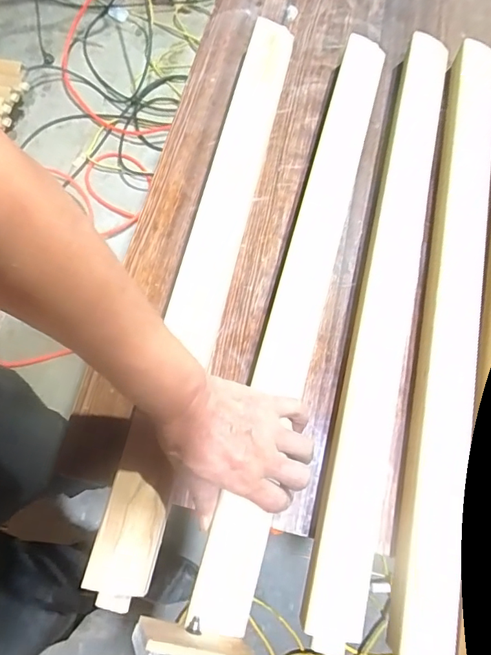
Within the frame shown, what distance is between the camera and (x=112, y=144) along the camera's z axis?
5.307ft

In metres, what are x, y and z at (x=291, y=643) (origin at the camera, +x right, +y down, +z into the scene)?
(0.107, 0.733, 1.056)

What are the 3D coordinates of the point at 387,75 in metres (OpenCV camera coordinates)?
(0.191, -0.338, 0.609)

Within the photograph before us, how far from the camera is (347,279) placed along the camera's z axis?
51.1 cm

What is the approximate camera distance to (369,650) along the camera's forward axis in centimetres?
103.5

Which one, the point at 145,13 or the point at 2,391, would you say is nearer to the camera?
the point at 2,391

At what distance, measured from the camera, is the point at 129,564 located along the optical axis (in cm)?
39.3

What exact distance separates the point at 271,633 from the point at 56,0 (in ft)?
7.949

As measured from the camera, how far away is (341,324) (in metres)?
0.495

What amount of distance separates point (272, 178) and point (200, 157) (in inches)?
3.86

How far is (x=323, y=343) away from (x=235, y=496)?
0.180m

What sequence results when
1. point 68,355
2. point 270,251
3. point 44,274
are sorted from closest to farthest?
point 44,274, point 270,251, point 68,355

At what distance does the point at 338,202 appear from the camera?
53.3 centimetres

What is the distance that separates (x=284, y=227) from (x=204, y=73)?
266mm

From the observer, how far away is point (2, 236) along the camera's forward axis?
245 mm

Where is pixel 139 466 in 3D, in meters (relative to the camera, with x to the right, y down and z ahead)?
(-0.096, 0.125, 0.411)

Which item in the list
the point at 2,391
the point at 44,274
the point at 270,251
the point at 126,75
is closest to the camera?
the point at 44,274

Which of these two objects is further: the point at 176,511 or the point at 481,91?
the point at 176,511

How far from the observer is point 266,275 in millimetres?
515

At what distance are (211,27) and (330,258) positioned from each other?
403mm

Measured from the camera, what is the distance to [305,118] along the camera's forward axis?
1.934 feet

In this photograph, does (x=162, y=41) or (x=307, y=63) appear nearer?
(x=307, y=63)

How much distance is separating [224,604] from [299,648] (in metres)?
0.843
